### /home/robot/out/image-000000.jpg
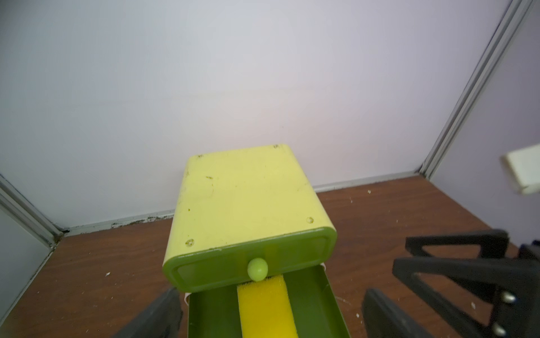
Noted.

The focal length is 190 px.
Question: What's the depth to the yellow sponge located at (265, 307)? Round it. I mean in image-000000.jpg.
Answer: 25 cm.

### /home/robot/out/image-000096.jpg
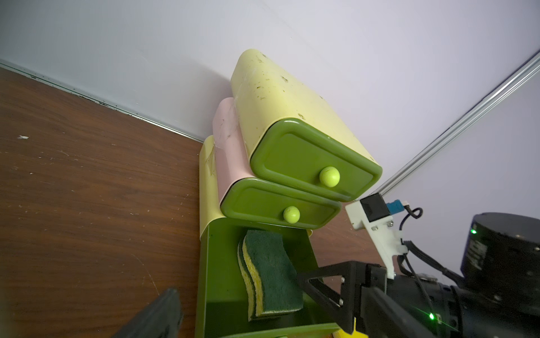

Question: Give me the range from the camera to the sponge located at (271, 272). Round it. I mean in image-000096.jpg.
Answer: 27 cm.

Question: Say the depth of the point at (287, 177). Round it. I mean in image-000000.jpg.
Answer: 28 cm.

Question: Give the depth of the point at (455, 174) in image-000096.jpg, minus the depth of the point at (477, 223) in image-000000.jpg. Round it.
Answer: 12 cm.

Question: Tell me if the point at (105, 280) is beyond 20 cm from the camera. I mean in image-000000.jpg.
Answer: Yes.

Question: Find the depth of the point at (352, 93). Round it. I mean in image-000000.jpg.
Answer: 46 cm.

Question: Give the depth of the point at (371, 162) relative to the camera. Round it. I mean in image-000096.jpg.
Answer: 25 cm.

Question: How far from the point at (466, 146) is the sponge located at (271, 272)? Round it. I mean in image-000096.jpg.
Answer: 78 cm.

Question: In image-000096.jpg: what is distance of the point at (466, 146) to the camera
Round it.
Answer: 63 cm.

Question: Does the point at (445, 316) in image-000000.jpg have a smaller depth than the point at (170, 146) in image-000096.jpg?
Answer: Yes.

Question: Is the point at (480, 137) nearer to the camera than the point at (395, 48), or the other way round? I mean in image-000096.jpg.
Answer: The point at (395, 48).

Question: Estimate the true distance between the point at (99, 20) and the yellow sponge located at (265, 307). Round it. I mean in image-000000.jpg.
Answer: 49 cm.

